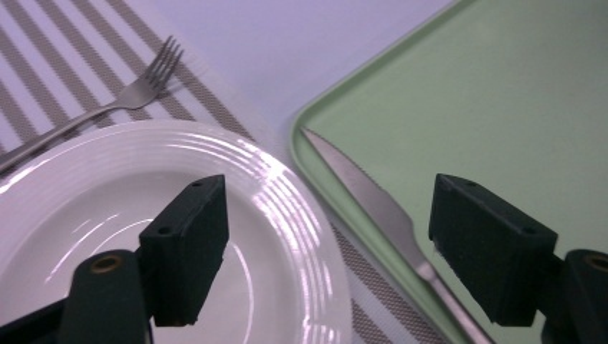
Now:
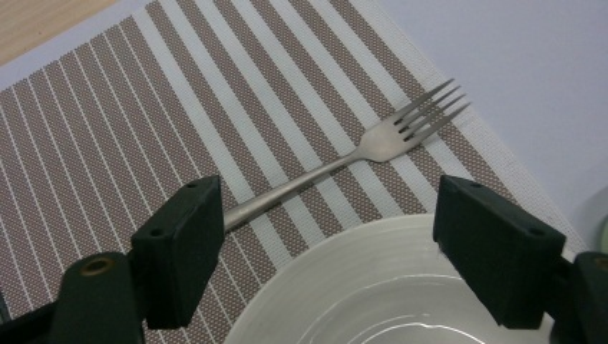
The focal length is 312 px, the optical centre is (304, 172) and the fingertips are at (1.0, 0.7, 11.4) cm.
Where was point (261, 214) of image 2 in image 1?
[27, 158]
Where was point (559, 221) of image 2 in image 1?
[269, 132]
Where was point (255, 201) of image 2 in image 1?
[24, 148]
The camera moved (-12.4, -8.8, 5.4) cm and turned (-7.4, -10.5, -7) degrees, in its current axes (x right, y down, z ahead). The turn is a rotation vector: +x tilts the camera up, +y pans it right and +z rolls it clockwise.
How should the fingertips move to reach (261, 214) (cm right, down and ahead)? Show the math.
Same point in image 1: (27, 158)
Lens distortion: small
Without the rotation = (27, 158) rotated by (7.4, 10.5, 7) degrees = (117, 95)
Disparity in x = 117 - 261 = -144 px
Pixels from centre = 117 - 304 = -187 px
Depth = (focal length · move right - pixels from centre · move ahead) / disparity = (312 · (-12.4) - (-187) · 5.4) / (-144) = (-3868.8 - (-1009.8)) / (-144) = -2859 / (-144) = 19.9 cm
Right of the camera = (x - centre x) · depth / focal length = (261 - 304) · 19.9 / 312 = -2.7 cm
Down from the camera = (y - centre y) · depth / focal length = (214 - 172) · 19.9 / 312 = 2.7 cm
Offset = (right, down, depth) - fingertips = (-2.7, 2.7, 19.9) - (1.0, 0.7, 11.4) = (-3.7, 2.0, 8.5) cm
Between the fingers? no
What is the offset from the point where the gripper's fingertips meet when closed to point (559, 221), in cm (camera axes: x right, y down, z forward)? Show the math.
Same point in image 1: (269, 132)
Lens distortion: small
Without the rotation = (269, 132) rotated by (7.4, 10.5, 7) degrees = (334, 90)
Disparity in x = 334 - 559 = -225 px
Pixels from centre = 334 - 304 = 30 px
Depth = (focal length · move right - pixels from centre · move ahead) / disparity = (312 · (-12.4) - 30 · 5.4) / (-225) = (-3868.8 - 162) / (-225) = -4030.8 / (-225) = 17.9 cm
Right of the camera ≈ 14.8 cm
Down from the camera ≈ 2.9 cm
Offset = (right, down, depth) - fingertips = (14.8, 2.9, 17.9) - (1.0, 0.7, 11.4) = (13.8, 2.2, 6.5) cm
Between the fingers? no
